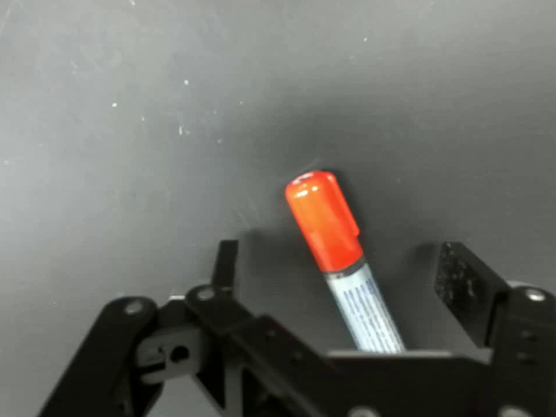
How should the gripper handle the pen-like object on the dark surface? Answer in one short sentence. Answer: Grip it gently across its barrel so it doesn't roll away or lose its cap.
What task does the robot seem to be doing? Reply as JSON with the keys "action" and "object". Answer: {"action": "pick up", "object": "marker"}
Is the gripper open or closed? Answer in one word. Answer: Open
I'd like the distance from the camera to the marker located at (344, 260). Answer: 16.0 centimetres from the camera.
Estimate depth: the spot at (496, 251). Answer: 17.5 centimetres, roughly.
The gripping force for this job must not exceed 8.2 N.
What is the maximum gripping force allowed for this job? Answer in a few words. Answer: 8.2 N
